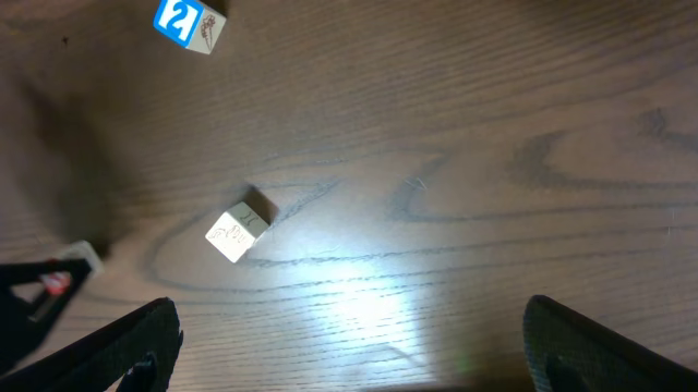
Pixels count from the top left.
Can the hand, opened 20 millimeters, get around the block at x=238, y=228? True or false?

false

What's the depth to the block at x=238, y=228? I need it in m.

0.261

